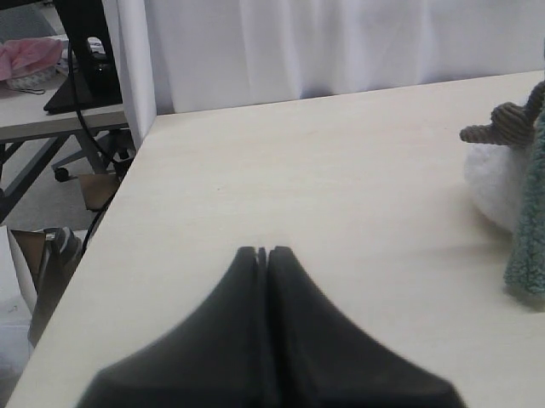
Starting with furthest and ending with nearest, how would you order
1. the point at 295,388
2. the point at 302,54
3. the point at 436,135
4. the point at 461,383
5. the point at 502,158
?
the point at 302,54 → the point at 436,135 → the point at 502,158 → the point at 461,383 → the point at 295,388

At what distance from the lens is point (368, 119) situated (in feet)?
1.909

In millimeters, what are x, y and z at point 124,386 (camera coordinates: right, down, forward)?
(-18, 24, 51)

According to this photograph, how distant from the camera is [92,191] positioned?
131.0cm

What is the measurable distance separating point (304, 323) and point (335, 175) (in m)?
0.406

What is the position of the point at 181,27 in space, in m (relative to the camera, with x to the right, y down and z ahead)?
(-0.126, -0.224, 0.597)

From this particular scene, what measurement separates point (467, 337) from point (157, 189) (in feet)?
1.156

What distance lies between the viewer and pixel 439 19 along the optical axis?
60.0 cm

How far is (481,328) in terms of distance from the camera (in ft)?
0.954

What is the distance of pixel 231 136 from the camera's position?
59.2 cm

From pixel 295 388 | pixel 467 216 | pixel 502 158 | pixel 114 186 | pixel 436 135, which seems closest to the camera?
pixel 295 388

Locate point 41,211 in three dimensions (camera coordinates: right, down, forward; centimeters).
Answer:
(-94.6, 10.4, 174.6)

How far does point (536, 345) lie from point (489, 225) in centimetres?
12.3

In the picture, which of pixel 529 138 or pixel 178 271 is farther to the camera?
pixel 178 271

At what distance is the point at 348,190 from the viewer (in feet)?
1.469

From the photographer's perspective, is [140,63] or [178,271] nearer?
[178,271]

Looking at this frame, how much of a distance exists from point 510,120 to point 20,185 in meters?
1.042

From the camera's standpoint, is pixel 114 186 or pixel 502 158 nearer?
pixel 502 158

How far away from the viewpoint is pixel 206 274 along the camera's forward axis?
14.47 inches

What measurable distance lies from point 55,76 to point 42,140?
0.762 feet

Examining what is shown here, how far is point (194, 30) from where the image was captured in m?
0.599

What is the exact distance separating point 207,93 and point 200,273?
0.366 meters

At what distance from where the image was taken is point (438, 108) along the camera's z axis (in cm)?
58.3
